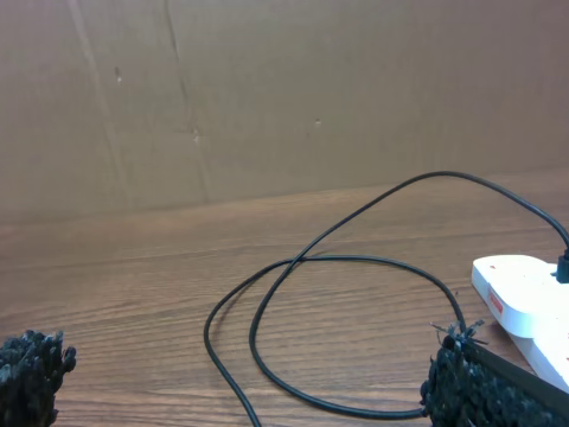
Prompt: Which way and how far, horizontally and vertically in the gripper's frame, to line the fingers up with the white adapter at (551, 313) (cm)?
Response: 20.6 cm to the right / 10.1 cm down

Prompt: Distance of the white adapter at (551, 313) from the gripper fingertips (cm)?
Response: 26.8 cm

